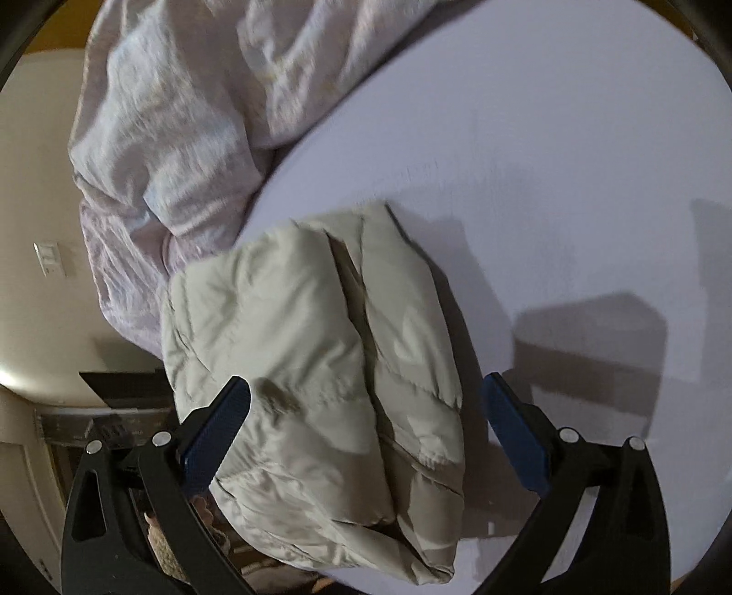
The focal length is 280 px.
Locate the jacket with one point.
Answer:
(311, 348)

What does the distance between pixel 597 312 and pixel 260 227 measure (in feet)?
1.120

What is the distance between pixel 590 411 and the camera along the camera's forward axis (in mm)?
93

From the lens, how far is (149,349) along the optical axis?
0.654 meters

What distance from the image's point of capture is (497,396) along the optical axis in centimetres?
9.1

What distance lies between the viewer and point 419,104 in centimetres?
16.9

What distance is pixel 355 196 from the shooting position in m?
0.208

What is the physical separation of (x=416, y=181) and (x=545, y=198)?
84mm

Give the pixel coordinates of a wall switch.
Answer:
(48, 259)

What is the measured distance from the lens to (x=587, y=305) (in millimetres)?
99

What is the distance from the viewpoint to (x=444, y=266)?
154mm

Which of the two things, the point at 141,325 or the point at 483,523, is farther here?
the point at 141,325

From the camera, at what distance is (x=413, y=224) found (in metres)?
0.170

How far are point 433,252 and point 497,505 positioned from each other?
159 millimetres

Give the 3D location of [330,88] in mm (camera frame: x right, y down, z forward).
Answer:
(-33, -196, 208)

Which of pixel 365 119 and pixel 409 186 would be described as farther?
pixel 365 119

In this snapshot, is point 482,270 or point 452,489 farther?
point 482,270

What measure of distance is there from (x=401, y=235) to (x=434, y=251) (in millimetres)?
28

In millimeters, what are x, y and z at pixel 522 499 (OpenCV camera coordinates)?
(88, 113, 108)
